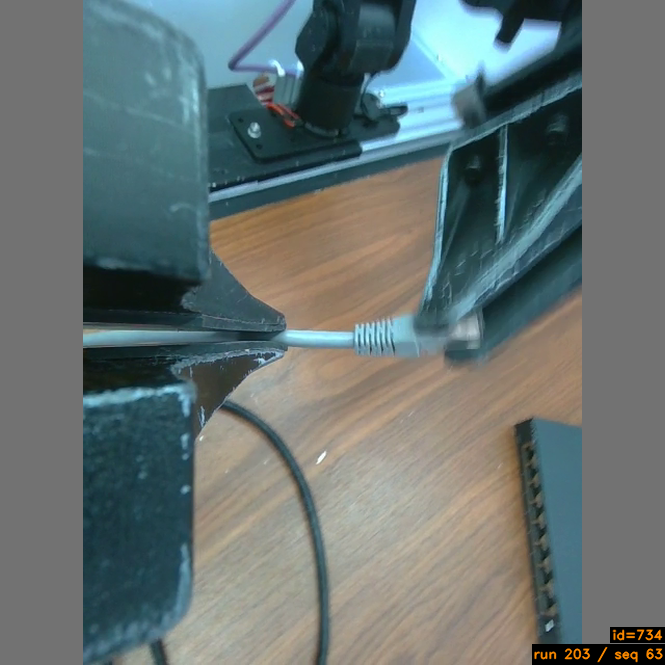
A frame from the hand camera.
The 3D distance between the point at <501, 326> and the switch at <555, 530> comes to 24.6 cm.
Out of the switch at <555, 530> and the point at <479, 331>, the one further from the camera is the switch at <555, 530>.
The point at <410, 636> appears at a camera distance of 26.1 cm.
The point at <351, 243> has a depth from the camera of 40.1 cm.
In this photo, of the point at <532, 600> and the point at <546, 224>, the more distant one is the point at <532, 600>.
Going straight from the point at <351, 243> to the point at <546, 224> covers 29.1 cm.
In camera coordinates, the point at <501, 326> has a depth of 12.6 cm.
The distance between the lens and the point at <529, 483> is 32.1 cm.
